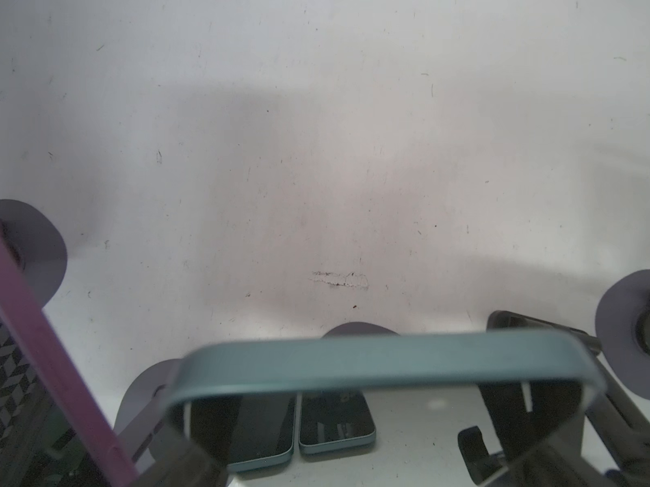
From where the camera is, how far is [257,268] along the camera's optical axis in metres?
0.200

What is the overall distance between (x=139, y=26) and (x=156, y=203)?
0.464ft

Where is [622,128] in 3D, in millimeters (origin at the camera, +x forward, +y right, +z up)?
(200, 245, 91)

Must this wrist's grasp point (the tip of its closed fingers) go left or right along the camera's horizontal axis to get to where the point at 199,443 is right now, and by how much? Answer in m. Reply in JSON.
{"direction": "left", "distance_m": 0.040}

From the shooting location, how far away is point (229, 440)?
82mm

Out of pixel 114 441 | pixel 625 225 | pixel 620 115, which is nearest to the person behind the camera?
pixel 114 441

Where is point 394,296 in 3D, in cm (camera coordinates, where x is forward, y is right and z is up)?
(18.7, 5.1, -3.6)

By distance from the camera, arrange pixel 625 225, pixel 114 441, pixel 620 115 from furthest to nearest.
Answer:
pixel 620 115 > pixel 625 225 > pixel 114 441

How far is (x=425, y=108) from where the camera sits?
21.8cm

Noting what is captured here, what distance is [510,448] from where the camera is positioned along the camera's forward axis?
0.074 metres

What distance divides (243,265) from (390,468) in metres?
0.160

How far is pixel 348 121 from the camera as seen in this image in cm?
22.1

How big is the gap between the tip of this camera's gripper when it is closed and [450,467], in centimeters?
12.6

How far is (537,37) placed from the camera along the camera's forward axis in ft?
0.737

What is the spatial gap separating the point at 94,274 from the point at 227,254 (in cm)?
9.0

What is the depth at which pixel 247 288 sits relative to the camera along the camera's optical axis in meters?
0.198

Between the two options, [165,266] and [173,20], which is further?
[173,20]

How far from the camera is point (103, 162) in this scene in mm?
229

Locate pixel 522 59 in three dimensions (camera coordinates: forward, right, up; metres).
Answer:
(0.221, 0.168, 0.146)

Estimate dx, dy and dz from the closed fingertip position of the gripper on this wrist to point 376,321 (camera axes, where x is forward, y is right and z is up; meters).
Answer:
(0.095, 0.025, 0.006)

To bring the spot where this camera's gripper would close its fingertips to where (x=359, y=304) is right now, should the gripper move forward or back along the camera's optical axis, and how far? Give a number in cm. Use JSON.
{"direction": "forward", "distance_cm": 9.9}

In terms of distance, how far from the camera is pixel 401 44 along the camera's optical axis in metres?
0.233

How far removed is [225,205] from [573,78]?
29.9 centimetres

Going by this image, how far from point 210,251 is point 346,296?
4.00 inches

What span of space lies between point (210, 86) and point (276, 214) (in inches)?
4.46

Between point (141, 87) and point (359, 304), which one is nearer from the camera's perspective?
point (359, 304)
